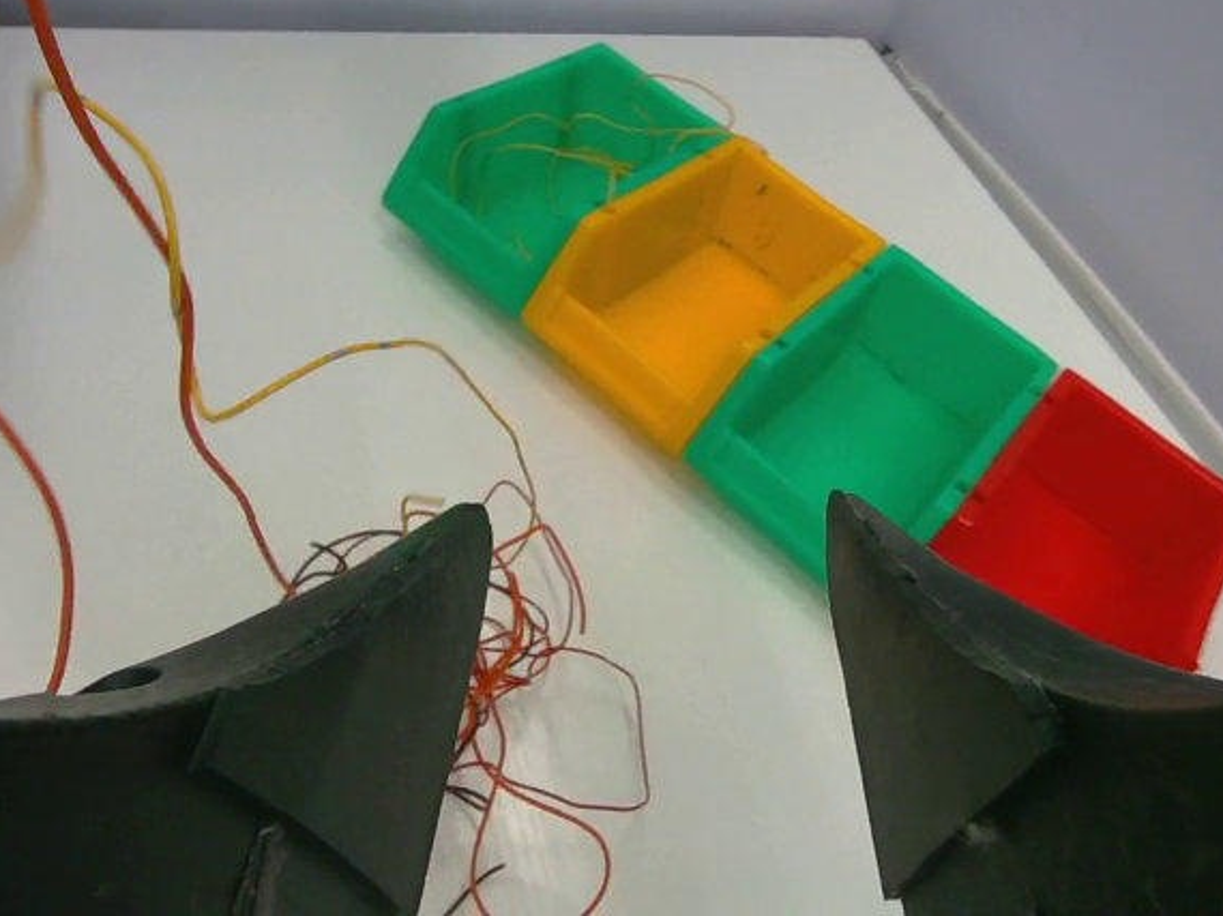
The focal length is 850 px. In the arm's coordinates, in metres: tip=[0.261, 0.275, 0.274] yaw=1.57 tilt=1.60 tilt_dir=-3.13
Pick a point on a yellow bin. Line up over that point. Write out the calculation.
Yellow bin: at (679, 277)
Where the gripper would land: (515, 868)
Offset right in the picture ~ 0.058 m
Offset up in the picture ~ 0.347 m
Picture right, in the arm's axes = (cos(yaw), sin(yaw)) = (cos(1.57), sin(1.57)) = (0.001, 1.000)
Picture up, in the arm's axes = (-sin(yaw), cos(yaw)) = (-1.000, 0.001)
Move = offset right * picture right + offset up * picture up = 0.058 * (0.001, 1.000) + 0.347 * (-1.000, 0.001) = (-0.347, 0.058) m
Target = tip + move = (0.261, 0.275) + (-0.347, 0.058) = (-0.086, 0.333) m
Distance to move = sqrt((-0.347)**2 + 0.058**2) = 0.352 m
Lined up to begin with (within 0.02 m)? 0.352 >= 0.02, so no
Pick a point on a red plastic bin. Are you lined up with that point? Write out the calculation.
Red plastic bin: at (1103, 528)
Where the gripper would land: (515, 868)
Offset right in the picture ~ 0.315 m
Offset up in the picture ~ 0.191 m
Picture right, in the arm's axes = (cos(yaw), sin(yaw)) = (cos(1.57), sin(1.57)) = (0.001, 1.000)
Picture up, in the arm's axes = (-sin(yaw), cos(yaw)) = (-1.000, 0.001)
Move = offset right * picture right + offset up * picture up = 0.315 * (0.001, 1.000) + 0.191 * (-1.000, 0.001) = (-0.191, 0.315) m
Target = tip + move = (0.261, 0.275) + (-0.191, 0.315) = (0.070, 0.590) m
Distance to move = sqrt((-0.191)**2 + 0.315**2) = 0.368 m
Lined up (within 0.02 m)? 0.368 >= 0.02, so no
